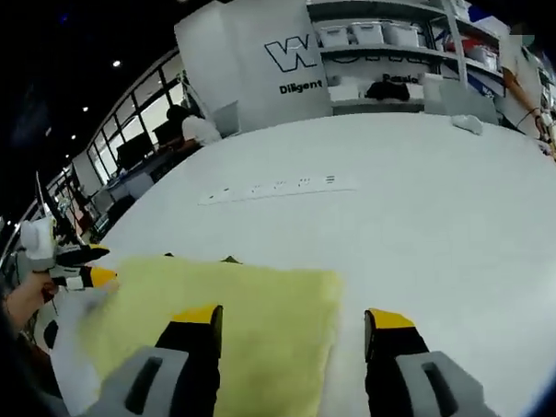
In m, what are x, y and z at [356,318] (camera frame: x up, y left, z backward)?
(-0.083, -0.059, -0.121)

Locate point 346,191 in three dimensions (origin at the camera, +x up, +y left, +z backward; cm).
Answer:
(2.4, -9.6, -26.1)

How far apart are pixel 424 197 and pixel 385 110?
176.4 cm

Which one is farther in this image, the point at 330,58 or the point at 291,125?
the point at 330,58

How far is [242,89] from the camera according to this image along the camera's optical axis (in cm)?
216.3

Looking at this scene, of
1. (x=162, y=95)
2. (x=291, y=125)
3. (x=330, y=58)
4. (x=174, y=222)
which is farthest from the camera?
(x=162, y=95)

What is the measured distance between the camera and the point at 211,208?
0.338 m

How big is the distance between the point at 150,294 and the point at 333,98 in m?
1.888

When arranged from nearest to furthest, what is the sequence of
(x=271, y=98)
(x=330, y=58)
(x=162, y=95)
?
(x=330, y=58), (x=271, y=98), (x=162, y=95)

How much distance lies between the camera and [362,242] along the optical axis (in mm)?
181

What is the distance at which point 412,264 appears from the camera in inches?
5.47

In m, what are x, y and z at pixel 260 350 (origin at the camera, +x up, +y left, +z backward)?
(-0.104, 0.014, -0.115)

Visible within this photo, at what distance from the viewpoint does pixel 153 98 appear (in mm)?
2811

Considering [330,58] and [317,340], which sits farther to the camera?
[330,58]

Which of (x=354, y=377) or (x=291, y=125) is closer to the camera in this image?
(x=354, y=377)

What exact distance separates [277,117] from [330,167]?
2270 millimetres

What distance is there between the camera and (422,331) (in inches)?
3.53

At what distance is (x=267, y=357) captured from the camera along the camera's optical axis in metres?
0.108

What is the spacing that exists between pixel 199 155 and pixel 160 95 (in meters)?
3.328

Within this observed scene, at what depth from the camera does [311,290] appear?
0.146 m

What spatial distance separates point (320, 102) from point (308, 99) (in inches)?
5.95

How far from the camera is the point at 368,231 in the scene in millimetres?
189

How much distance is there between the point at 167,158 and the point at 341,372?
2352 mm
